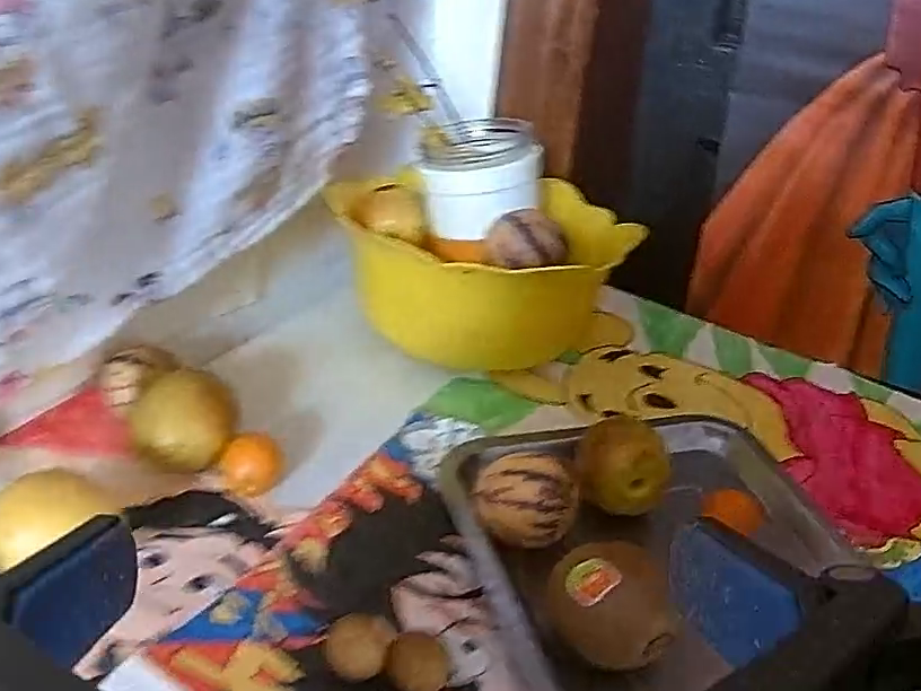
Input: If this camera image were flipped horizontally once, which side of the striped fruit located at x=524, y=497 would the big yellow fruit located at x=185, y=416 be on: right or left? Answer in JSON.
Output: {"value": "right"}
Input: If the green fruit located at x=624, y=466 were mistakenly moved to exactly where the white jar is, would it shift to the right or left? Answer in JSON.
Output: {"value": "left"}
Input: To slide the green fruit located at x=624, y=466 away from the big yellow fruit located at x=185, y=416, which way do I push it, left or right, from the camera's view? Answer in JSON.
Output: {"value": "right"}
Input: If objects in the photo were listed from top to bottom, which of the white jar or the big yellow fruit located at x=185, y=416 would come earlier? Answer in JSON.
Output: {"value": "the white jar"}
